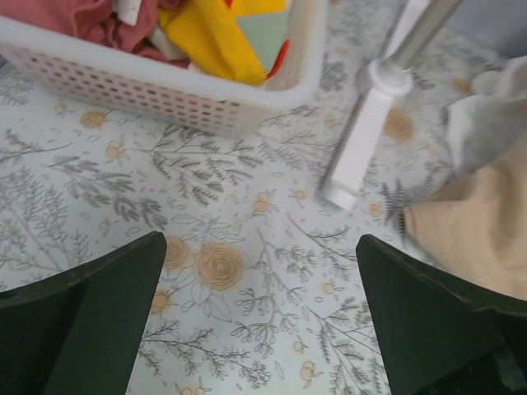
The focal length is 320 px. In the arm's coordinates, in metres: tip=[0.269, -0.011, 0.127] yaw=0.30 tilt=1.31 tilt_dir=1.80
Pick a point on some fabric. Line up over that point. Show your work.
Fabric: at (86, 20)
Where the gripper would land: (224, 286)
Error right in the image ≈ -0.127 m
Error up in the image ≈ 0.191 m
Image right, in the arm's axes = (cos(yaw), sin(yaw)) = (cos(0.30), sin(0.30)) = (0.955, 0.296)
Image up, in the arm's axes = (-sin(yaw), cos(yaw)) = (-0.296, 0.955)
Move = error right × image right + error up × image up = -0.127 × (0.955, 0.296) + 0.191 × (-0.296, 0.955) = (-0.178, 0.145) m
Target = tip + move = (0.269, -0.011) + (-0.178, 0.145) = (0.091, 0.134) m
Distance to move = √((-0.178)² + 0.145²) = 0.230 m
Lined up already (within 0.02 m)? 0.230 ≥ 0.02, so no
